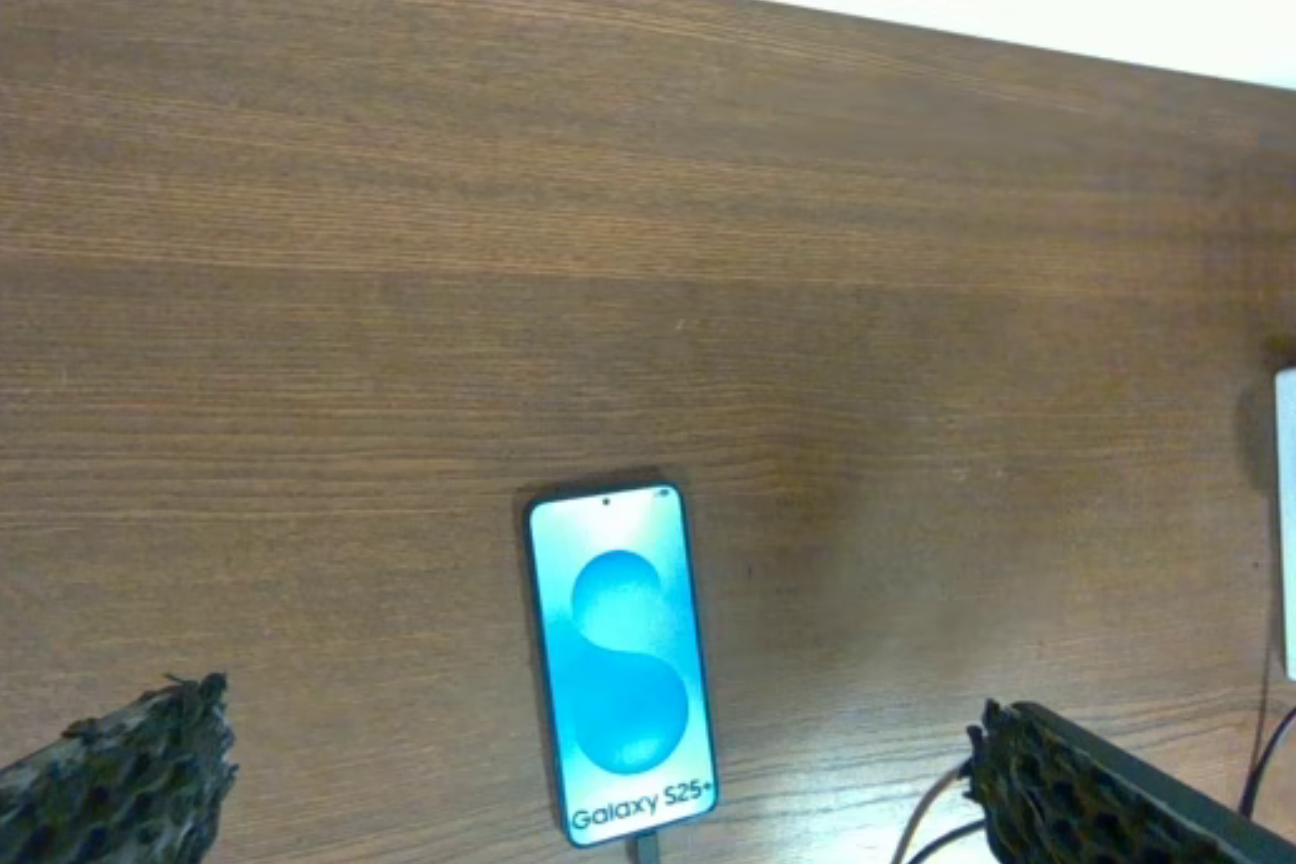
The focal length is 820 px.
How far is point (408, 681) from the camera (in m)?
0.350
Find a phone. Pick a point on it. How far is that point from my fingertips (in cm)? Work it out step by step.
Where the fingertips would meet: pixel (608, 740), depth ≈ 9.5 cm
Phone: pixel (606, 536), depth ≈ 37.1 cm
Ahead = object depth - fingertip depth = 37.1 - 9.5 = 27.6 cm
Right of the fingertips ≈ -0.4 cm
Down from the fingertips ≈ 0.5 cm
Straight-line distance = sqrt(ahead^2 + right^2 + down^2) = sqrt(27.6^2 + (-0.4)^2 + 0.5^2) = 27.6 cm
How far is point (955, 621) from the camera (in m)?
0.445
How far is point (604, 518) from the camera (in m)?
0.371
